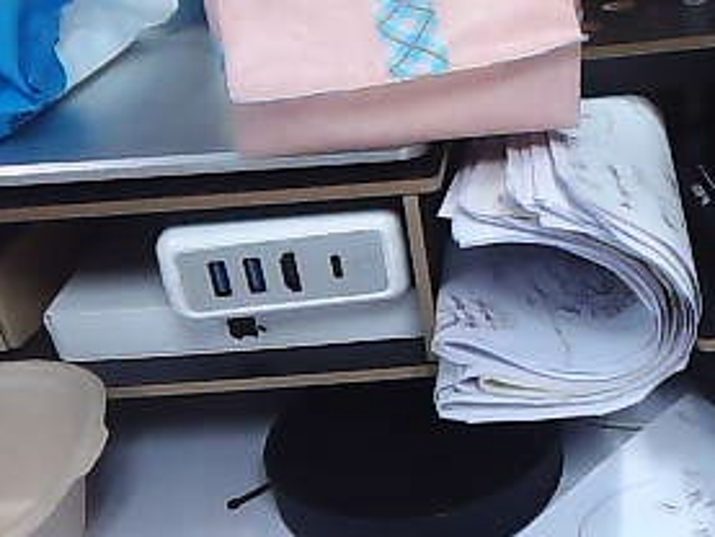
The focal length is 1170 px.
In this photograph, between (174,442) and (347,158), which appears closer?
(347,158)

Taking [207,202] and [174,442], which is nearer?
[207,202]

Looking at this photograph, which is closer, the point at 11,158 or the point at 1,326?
the point at 11,158

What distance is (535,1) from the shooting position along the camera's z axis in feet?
1.106

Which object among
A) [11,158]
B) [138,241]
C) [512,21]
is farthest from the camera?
[138,241]

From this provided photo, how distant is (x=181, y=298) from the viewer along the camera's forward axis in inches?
15.20

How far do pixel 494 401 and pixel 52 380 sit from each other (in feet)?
0.481

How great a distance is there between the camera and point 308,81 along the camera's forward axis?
330mm

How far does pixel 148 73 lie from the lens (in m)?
0.440

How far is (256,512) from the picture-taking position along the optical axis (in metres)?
0.400

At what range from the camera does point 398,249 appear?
1.217ft

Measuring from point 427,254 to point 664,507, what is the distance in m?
0.111

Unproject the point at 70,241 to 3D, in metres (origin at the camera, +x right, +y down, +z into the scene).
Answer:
(-0.106, -0.010, 0.459)

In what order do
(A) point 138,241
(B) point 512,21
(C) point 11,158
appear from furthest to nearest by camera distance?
(A) point 138,241 > (C) point 11,158 > (B) point 512,21

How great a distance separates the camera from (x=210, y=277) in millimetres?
381

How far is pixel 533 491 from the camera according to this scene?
36.6cm

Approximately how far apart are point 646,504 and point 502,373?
0.071 metres

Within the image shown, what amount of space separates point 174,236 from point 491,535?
0.136 meters

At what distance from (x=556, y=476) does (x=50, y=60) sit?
0.218m

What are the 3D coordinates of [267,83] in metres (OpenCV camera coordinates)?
(-0.025, -0.051, 0.331)

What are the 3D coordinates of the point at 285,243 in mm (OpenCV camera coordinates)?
(-22, -8, 371)

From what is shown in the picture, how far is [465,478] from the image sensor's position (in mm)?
367

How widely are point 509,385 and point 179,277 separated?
11.2 centimetres
